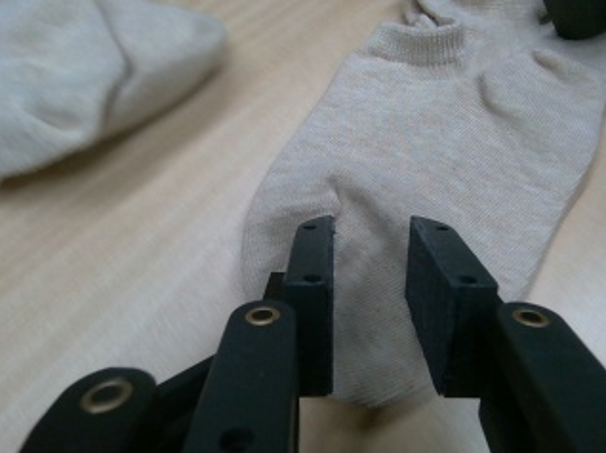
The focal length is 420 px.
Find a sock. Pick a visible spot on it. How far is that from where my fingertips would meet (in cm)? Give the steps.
Where the fingertips would meet: pixel (367, 256), depth ≈ 11.4 cm
Sock: pixel (448, 134), depth ≈ 12.6 cm
Ahead = object depth - fingertip depth = 12.6 - 11.4 = 1.2 cm
Right of the fingertips ≈ 2.6 cm
Down from the fingertips ≈ -3.6 cm
Straight-line distance = √(ahead² + right² + down²) = √(1.2² + 2.6² + (-3.6)²) = 4.6 cm
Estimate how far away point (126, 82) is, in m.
0.12
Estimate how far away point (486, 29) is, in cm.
15.5
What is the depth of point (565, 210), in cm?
12.3
